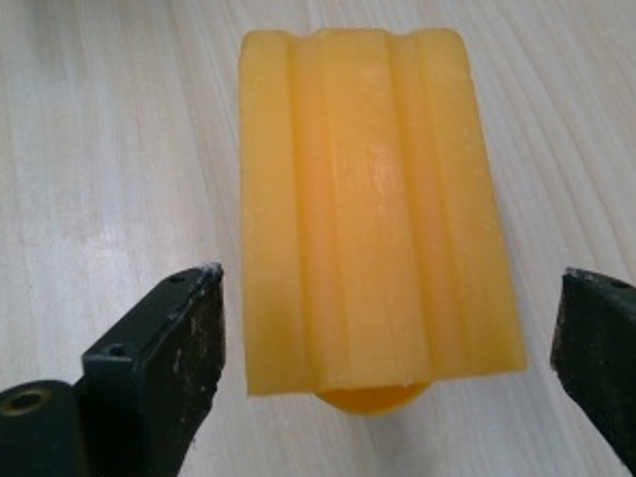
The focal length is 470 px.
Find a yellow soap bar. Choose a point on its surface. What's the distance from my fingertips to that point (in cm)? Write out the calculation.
Where the fingertips would meet: pixel (380, 284), depth ~ 11.2 cm
Yellow soap bar: pixel (379, 308), depth ~ 12.0 cm
Forward = object depth - fingertip depth = 12.0 - 11.2 = 0.8 cm
Right of the fingertips ~ 0.0 cm
Down from the fingertips ~ 0.7 cm
Distance = sqrt(forward**2 + right**2 + down**2) = sqrt(0.8**2 + 0.0**2 + 0.7**2) = 1.1 cm
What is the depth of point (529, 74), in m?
0.249
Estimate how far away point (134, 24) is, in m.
0.244
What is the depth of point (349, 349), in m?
0.118
